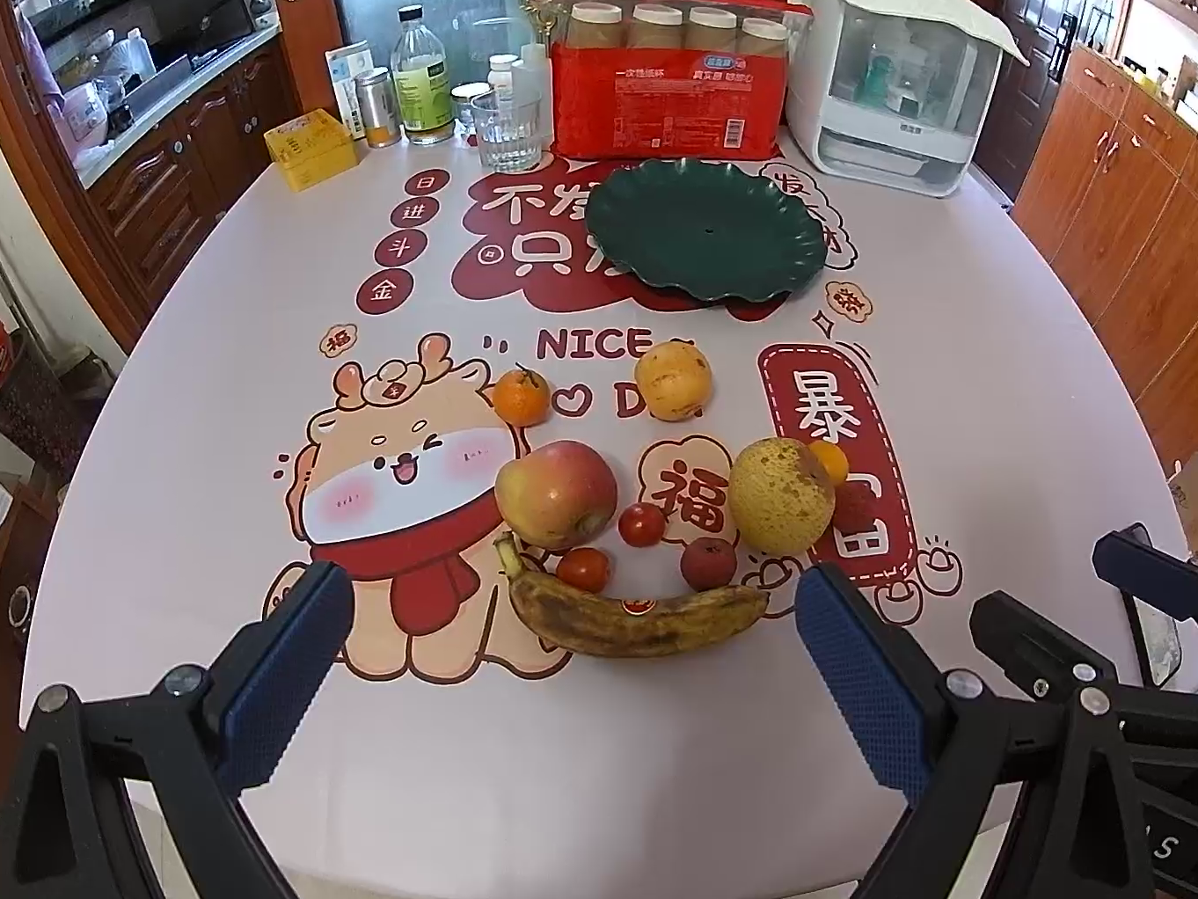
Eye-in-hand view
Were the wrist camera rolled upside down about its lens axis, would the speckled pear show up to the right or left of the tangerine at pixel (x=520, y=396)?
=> left
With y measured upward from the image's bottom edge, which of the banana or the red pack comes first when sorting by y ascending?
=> the banana
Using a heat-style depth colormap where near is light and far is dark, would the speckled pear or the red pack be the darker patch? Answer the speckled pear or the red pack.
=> the red pack
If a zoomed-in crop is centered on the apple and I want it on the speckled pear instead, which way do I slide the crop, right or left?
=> right
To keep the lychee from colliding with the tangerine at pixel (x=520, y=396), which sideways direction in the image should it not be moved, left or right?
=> left
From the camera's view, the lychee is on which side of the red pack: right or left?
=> right
